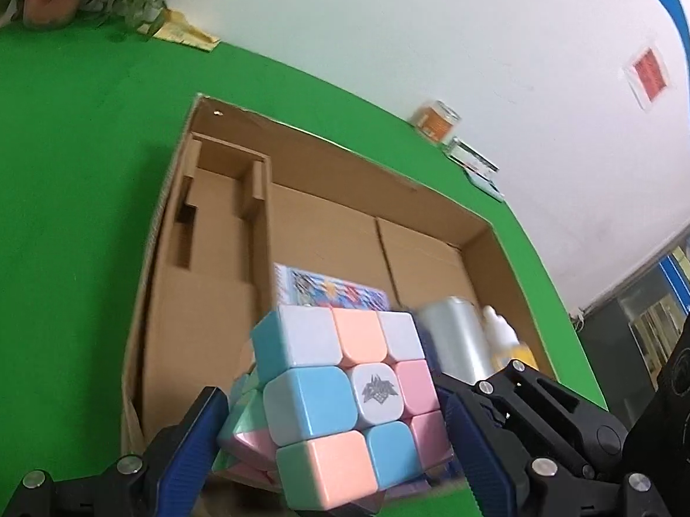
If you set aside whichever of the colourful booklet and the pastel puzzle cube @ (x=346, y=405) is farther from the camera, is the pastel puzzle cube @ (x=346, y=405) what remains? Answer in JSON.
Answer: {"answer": "yes"}
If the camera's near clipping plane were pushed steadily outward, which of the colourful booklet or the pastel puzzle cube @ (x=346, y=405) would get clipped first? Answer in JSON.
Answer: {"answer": "the pastel puzzle cube"}
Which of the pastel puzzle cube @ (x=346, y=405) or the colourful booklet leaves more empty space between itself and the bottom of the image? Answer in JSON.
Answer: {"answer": "the colourful booklet"}
